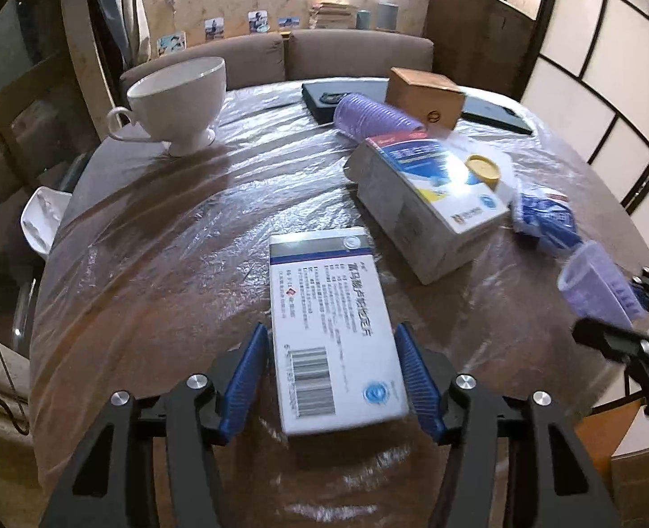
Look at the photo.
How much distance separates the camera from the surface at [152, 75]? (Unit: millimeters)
163 mm.

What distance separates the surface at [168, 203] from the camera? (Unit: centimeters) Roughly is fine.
17 cm.

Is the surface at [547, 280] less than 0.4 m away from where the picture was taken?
Yes.

